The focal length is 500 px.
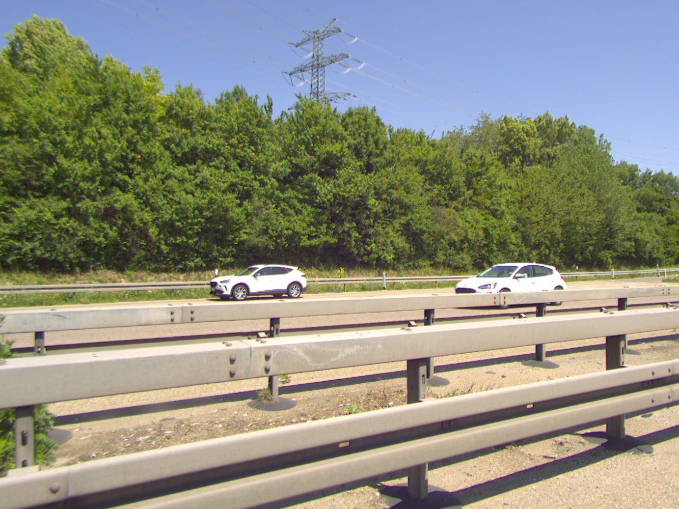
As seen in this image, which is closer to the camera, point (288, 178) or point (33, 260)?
point (33, 260)

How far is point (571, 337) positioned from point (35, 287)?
21.2m

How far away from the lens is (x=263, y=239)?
3027cm

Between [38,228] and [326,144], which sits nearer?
[38,228]

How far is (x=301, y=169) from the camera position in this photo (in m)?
35.1

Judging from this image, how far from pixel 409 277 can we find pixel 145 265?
52.4 feet

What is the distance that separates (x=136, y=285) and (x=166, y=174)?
9.19m

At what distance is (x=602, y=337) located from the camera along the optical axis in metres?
4.00

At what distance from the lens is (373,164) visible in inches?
1453

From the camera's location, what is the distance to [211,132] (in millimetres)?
30959

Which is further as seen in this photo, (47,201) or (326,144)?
(326,144)

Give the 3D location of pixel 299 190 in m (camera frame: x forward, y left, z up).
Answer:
(33.10, 2.62, 4.10)

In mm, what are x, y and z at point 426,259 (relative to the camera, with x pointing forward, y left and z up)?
(40681, -7026, -412)

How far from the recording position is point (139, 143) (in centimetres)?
2706

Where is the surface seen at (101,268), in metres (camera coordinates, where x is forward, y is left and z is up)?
(25.23, 12.02, -0.66)

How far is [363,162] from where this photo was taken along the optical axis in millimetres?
37549

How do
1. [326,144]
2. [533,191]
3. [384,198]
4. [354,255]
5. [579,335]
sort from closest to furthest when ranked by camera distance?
[579,335]
[326,144]
[354,255]
[384,198]
[533,191]

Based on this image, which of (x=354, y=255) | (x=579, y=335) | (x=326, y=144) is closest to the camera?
(x=579, y=335)

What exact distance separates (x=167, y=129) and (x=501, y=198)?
33.5 metres

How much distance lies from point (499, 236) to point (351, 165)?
18.8 metres

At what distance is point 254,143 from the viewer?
1242 inches

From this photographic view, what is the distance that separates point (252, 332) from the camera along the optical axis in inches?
389

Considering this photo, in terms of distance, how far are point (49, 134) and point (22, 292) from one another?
818cm
